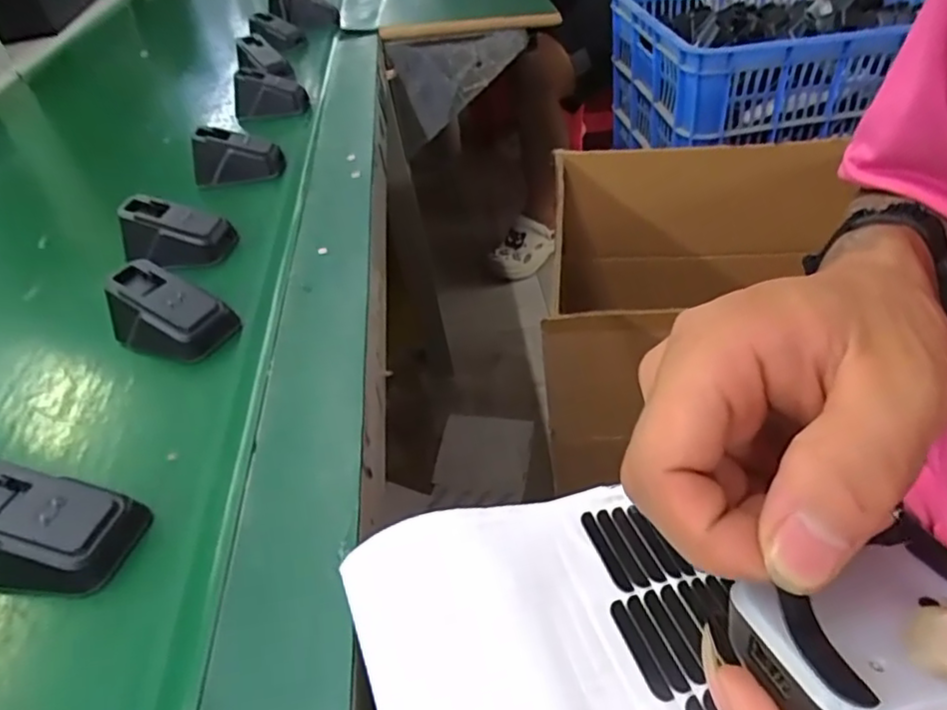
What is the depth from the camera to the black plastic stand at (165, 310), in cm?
37.2
